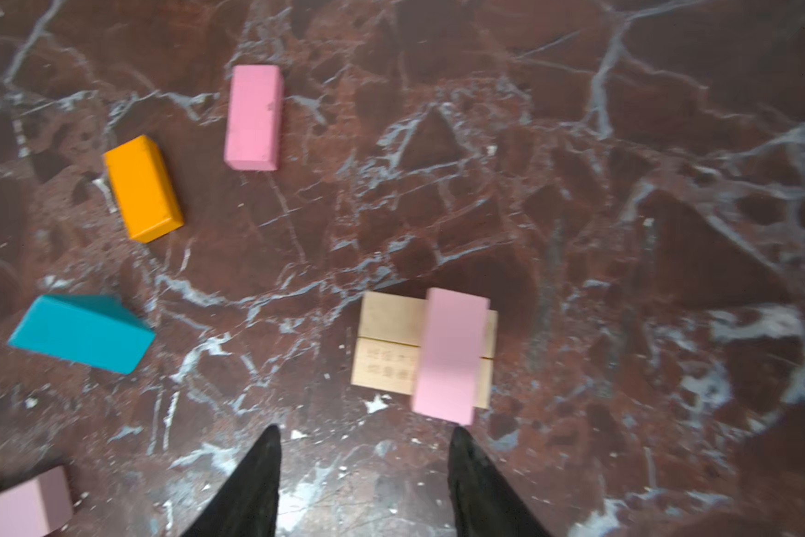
> If someone accidentally deleted half the image and the orange painted wooden bar at pixel <142, 189> survived, which half went, left or right?
right
> To slide the pale pink painted wooden bar at pixel <450, 355> toward the teal wedge-shaped wooden block at pixel <80, 332>, which way do I push it, right or left, from the camera's view?
left
> If this picture were rotated 90 degrees clockwise, which of the orange painted wooden bar at pixel <142, 189> or the pale pink painted wooden bar at pixel <450, 355> would be further left?
the pale pink painted wooden bar
> If you widened the canvas to add room next to the orange painted wooden bar at pixel <142, 189> on the side away from the pale pink painted wooden bar at pixel <450, 355>, which edge would you extend, left or right?
left
